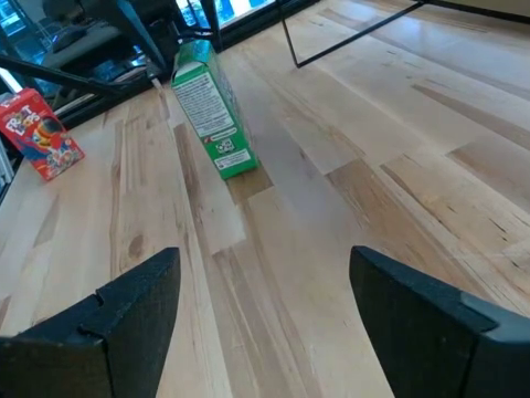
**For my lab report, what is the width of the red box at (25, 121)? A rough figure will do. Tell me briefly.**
It measures about 3 inches.

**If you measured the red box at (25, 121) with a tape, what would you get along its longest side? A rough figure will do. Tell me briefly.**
Maybe 5 inches.

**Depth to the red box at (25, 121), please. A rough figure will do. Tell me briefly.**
I'd estimate 21 inches.

